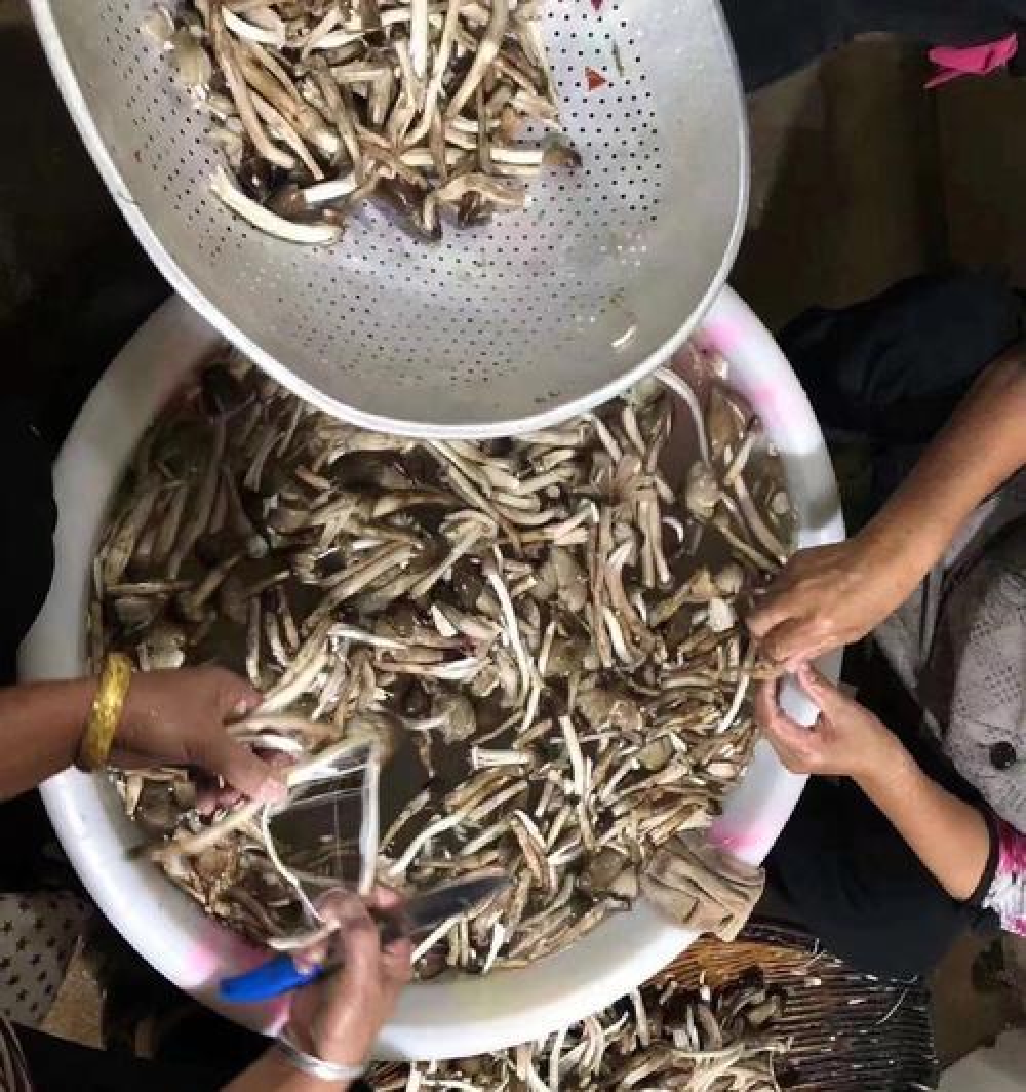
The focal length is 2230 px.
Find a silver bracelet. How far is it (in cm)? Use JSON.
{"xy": [317, 1064], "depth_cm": 134.1}
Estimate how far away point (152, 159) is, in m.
1.205
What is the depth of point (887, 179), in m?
1.989
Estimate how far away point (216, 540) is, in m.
1.475
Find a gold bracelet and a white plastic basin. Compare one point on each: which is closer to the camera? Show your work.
Gold bracelet: at (105, 713), depth ~ 129.7 cm
White plastic basin: at (212, 943), depth ~ 145.6 cm
Depths: 129.7 < 145.6
Closer to the camera: gold bracelet
